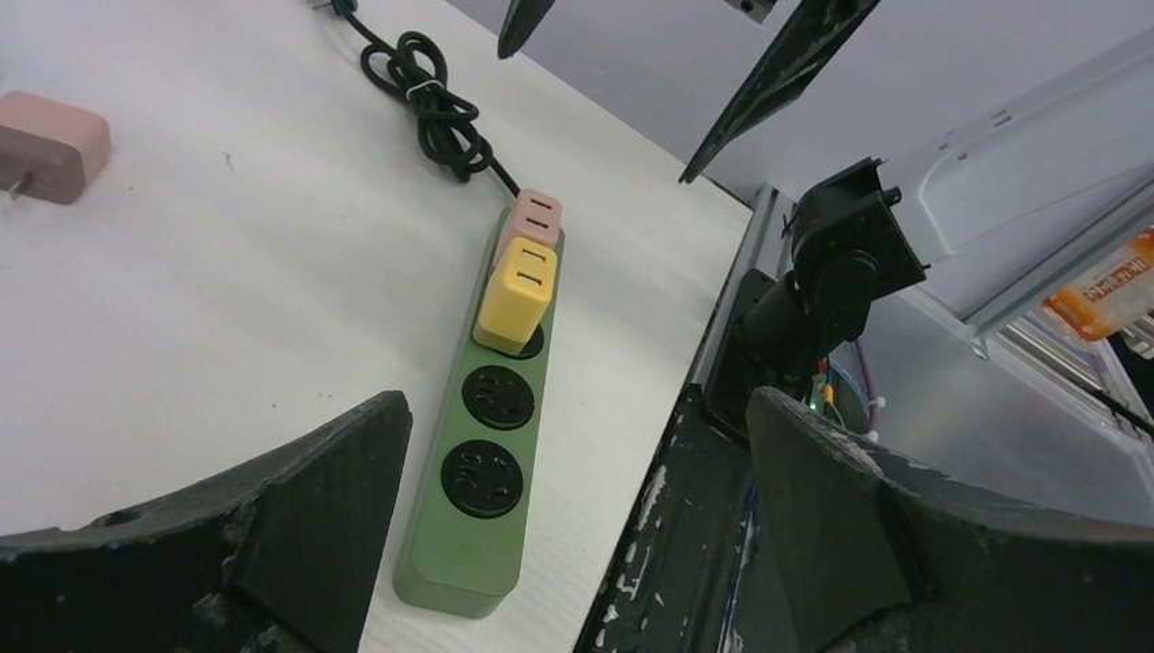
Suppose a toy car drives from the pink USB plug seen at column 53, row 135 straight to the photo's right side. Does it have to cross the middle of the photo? yes
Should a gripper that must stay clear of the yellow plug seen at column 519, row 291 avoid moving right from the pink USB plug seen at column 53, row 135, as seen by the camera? yes
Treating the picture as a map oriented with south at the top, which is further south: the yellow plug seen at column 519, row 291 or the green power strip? the yellow plug
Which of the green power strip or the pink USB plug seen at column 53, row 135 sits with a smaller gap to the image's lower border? the green power strip
